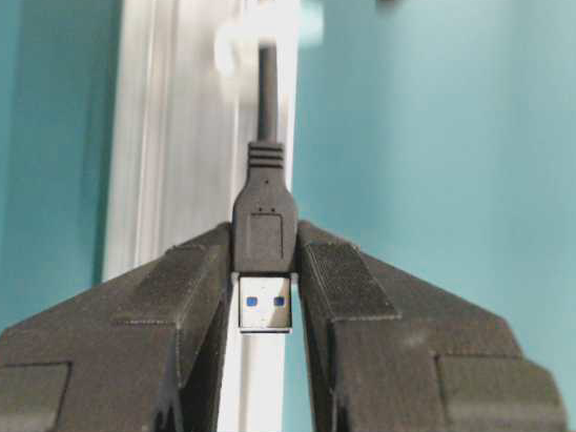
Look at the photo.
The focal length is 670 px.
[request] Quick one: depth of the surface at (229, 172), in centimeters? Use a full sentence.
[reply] From the viewpoint of this photo, the surface at (229, 172) is 22 cm away.
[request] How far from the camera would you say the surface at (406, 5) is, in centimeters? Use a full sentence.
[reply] In this image, the depth of the surface at (406, 5) is roughly 25 cm.
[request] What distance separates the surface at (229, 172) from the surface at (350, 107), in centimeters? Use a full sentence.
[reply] The segment joining the surface at (229, 172) and the surface at (350, 107) has a length of 6 cm.
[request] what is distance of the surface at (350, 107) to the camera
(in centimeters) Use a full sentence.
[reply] In this image, the depth of the surface at (350, 107) is roughly 25 cm.
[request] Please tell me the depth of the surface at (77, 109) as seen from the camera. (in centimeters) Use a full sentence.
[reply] Seen from the camera, the surface at (77, 109) lies at a depth of 24 cm.
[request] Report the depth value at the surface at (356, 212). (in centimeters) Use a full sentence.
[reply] The estimated depth of the surface at (356, 212) from the camera is 25 cm.
